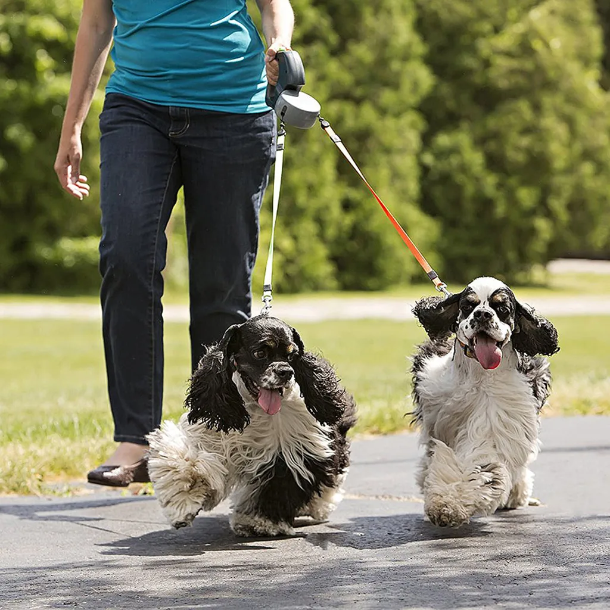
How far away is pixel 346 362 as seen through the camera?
27.8m

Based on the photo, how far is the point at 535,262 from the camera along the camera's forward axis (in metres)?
60.7

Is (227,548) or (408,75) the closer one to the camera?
(227,548)

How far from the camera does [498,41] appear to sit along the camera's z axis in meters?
58.9

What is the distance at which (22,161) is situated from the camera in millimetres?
49469

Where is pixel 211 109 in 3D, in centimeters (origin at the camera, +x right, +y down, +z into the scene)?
(-37, -78, 1005)

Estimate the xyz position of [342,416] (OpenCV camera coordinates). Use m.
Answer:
(0.14, 0.41, 9.13)

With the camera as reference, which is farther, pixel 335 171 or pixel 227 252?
pixel 335 171

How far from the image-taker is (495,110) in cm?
5962

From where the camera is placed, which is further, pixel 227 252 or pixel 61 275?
pixel 61 275

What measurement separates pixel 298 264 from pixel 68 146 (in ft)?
135

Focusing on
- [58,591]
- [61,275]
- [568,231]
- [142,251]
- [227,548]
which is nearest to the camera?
[58,591]

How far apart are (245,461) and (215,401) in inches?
12.4

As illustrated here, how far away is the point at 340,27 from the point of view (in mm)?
54969

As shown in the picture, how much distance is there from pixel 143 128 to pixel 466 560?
9.99ft

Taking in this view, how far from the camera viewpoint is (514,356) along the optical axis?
9250 millimetres

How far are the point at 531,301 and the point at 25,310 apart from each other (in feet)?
36.7

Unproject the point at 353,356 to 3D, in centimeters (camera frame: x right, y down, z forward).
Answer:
(56, 60, 2905)

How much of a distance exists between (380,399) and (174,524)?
878 centimetres

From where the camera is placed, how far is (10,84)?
4834 centimetres

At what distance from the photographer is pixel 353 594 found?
6820 mm

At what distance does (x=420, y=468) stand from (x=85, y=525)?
1.31 metres

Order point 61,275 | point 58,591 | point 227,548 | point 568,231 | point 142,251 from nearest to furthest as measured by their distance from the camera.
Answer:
1. point 58,591
2. point 227,548
3. point 142,251
4. point 61,275
5. point 568,231
